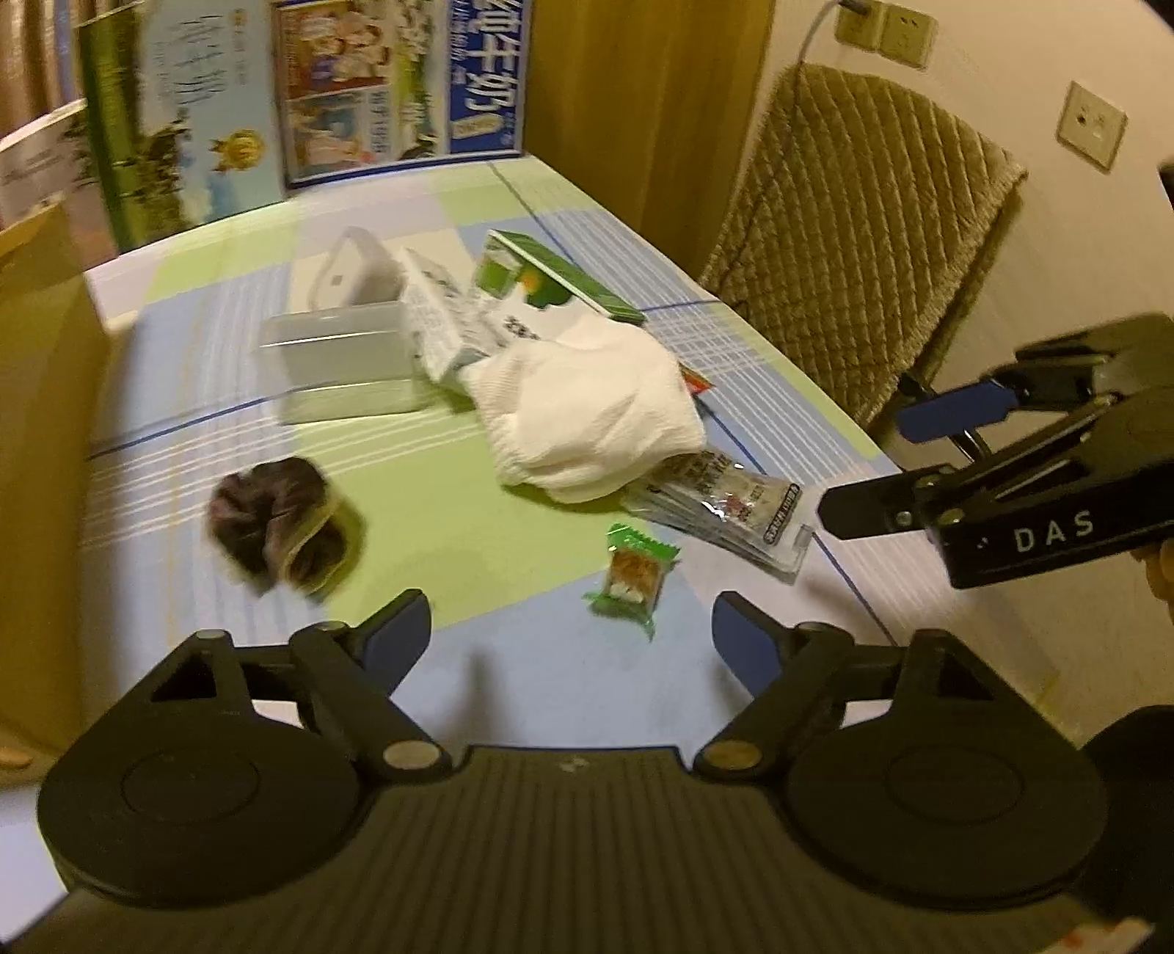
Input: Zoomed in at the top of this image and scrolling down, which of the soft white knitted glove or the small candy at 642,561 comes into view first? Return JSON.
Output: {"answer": "the soft white knitted glove"}
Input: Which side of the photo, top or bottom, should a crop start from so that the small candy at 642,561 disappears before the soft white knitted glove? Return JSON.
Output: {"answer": "bottom"}
